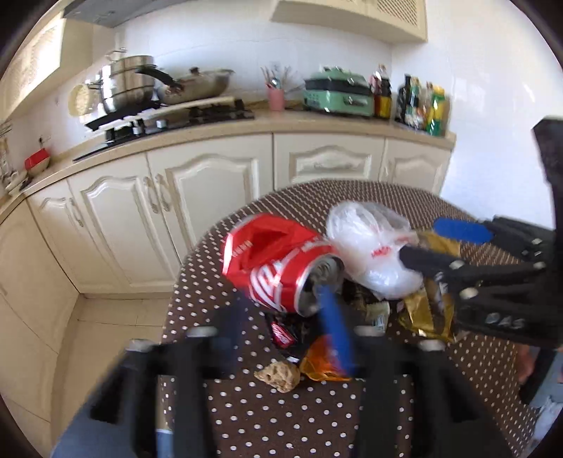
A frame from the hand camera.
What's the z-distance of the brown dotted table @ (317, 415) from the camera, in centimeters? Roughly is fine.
11 cm
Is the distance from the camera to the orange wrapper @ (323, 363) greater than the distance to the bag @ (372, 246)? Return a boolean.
false
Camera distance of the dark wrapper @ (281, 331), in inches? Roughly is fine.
6 in
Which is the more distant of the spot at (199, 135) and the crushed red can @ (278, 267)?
the spot at (199, 135)
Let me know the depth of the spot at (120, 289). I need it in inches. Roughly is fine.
35 in
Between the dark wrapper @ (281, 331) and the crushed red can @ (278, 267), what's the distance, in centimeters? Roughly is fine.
5 cm
